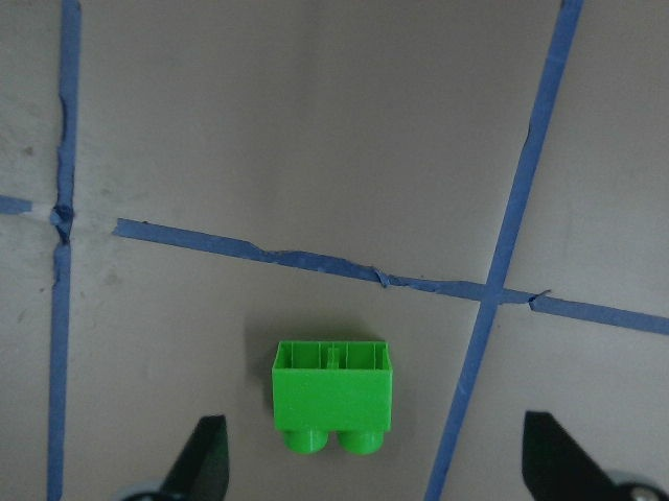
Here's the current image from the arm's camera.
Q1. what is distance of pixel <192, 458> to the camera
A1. ~12.0 cm.

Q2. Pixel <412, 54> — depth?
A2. ~23.9 cm.

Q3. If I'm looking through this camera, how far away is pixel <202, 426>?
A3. ~13.8 cm.

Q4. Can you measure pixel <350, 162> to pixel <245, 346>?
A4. ~12.2 cm.

